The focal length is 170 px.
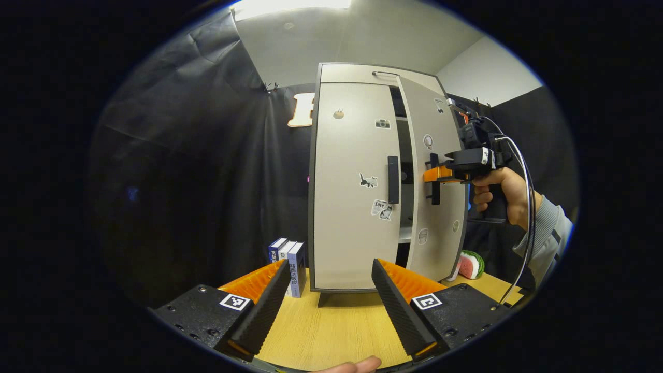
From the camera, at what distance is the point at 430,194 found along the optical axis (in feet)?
1.140

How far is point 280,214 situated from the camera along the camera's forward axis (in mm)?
955

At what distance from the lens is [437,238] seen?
361 millimetres

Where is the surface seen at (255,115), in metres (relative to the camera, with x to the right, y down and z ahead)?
(-0.428, -0.476, 0.786)

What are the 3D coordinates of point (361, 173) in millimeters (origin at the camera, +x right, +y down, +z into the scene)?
(82, -47, 441)

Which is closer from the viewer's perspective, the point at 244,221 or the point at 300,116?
the point at 244,221

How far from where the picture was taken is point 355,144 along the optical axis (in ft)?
1.460

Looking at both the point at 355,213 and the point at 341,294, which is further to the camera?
the point at 341,294

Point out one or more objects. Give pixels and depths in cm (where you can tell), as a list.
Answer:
- wooden desk (331, 331)
- shoe cabinet (357, 181): 44.1 cm
- watermelon slice (470, 264)

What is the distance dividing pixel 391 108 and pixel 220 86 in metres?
0.649

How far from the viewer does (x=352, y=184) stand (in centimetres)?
44.1

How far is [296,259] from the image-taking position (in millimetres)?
517

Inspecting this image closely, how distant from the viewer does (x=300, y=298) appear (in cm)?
50.6

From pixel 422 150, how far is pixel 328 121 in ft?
0.918

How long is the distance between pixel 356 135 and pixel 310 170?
17.4cm

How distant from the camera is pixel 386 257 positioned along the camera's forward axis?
16.89 inches

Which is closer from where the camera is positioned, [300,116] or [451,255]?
[451,255]

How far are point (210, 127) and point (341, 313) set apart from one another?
2.892 ft
